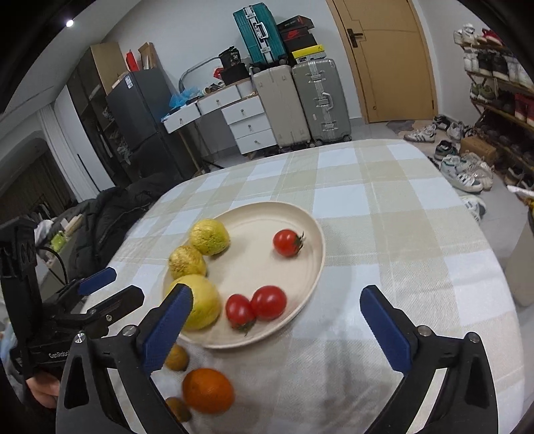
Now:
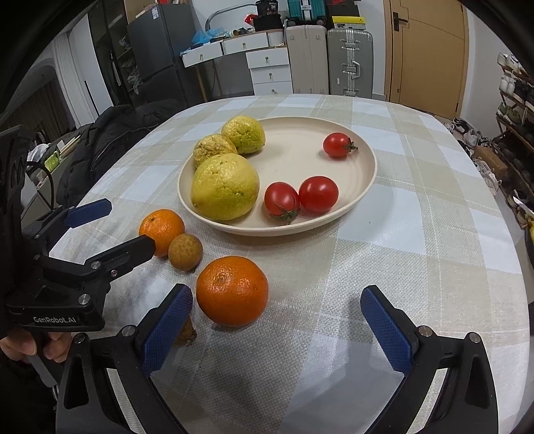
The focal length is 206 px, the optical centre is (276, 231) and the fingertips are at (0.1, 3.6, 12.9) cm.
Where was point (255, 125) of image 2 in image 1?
[216, 227]
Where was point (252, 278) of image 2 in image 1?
[217, 387]
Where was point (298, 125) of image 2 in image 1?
[259, 210]
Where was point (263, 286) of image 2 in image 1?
[228, 392]
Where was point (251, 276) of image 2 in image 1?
[217, 386]
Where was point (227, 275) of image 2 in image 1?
[199, 385]
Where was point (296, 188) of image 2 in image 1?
[249, 300]
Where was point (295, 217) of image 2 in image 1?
[251, 325]
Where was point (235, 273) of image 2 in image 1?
[204, 384]
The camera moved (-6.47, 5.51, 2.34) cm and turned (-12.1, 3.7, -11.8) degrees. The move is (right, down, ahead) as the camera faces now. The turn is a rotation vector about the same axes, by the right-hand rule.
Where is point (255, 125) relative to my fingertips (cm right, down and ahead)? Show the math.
Match in image 1: (216, 227)
Lens distortion: large, but it mostly cancels out here
Without the rotation = (216, 227) rotated by (12.1, -3.7, 11.8) degrees = (206, 168)
Parallax in x = 206 - 255 = -49 px
Pixels from centre = 206 - 276 = -70 px
Depth = (focal length * move right - pixels from centre * move ahead) / parallax = (206 * (-6.47) - (-70) * 2.34) / (-49) = (-1332.82 - (-163.8)) / (-49) = -1169.02 / (-49) = 23.9 cm
Right of the camera ≈ -2.7 cm
Down from the camera ≈ -13.6 cm
From the fingertips = (right, down, depth) - fingertips = (-2.7, -13.6, 23.9) - (0.1, 3.6, 12.9) = (-2.8, -17.2, 11.0) cm
Would the fingertips close on that exact spot? no
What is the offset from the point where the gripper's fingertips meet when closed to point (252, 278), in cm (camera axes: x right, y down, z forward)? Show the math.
Match in image 1: (217, 387)
Lens distortion: too large to triangulate
Depth ≈ 11.8 cm
Right of the camera = (x - centre x) * depth / focal length = (252 - 276) * 11.8 / 206 = -1.4 cm
Down from the camera = (y - centre y) * depth / focal length = (278 - 231) * 11.8 / 206 = 2.7 cm
From the fingertips = (right, down, depth) - fingertips = (-1.4, 2.7, 11.8) - (0.1, 3.6, 12.9) = (-1.5, -0.9, -1.1) cm
Would the fingertips close on that exact spot? maybe
